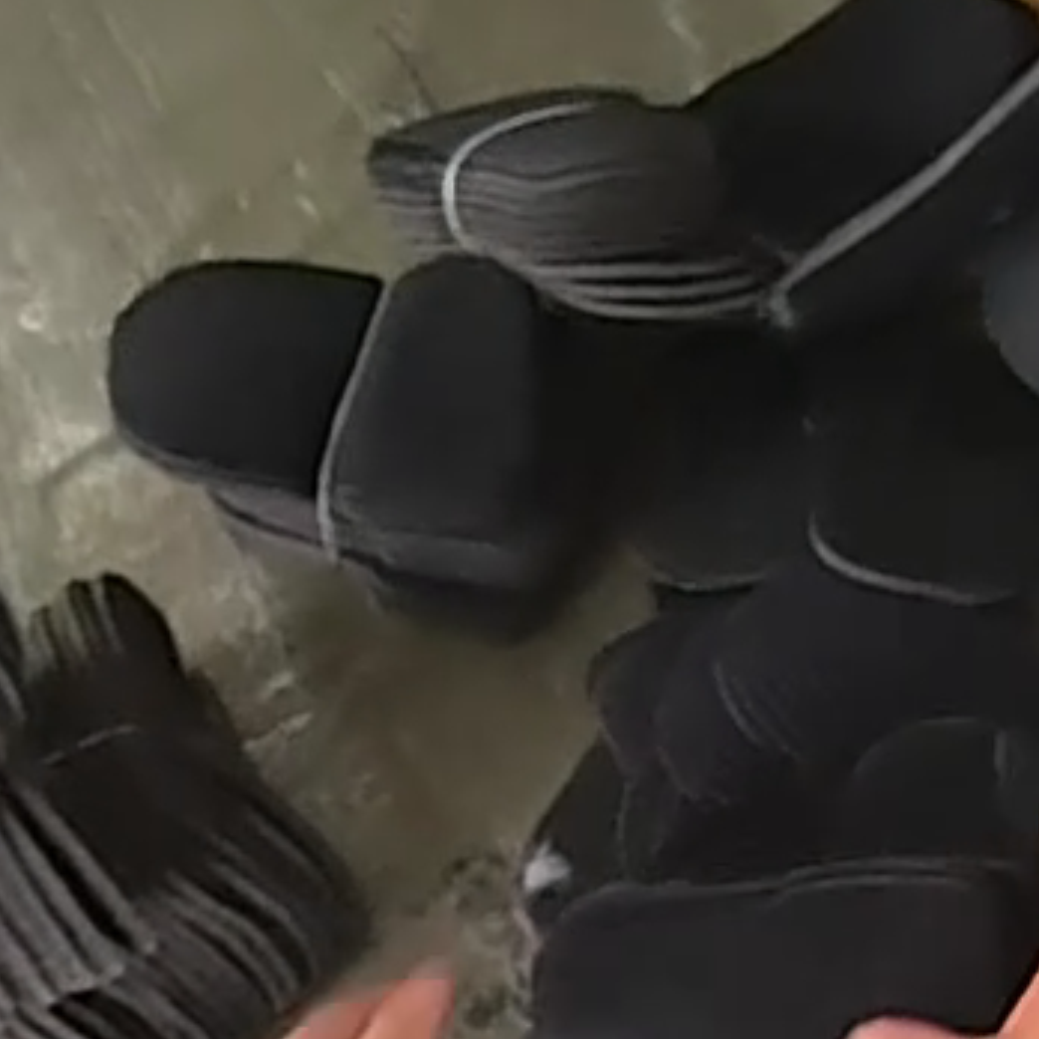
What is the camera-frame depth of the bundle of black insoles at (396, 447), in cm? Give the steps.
Edge pixels: (144, 287), (612, 536)
Physical span parallel to the image plane ≈ 18.2 cm
Span in pixels = √((612 − 144)² + (536 − 287)²) = 530 px
Focal length ≈ 1790 px
Distance from the camera = focal length × physical span / span in pixels = 1790 × 18.2 / 530 = 61.5 cm
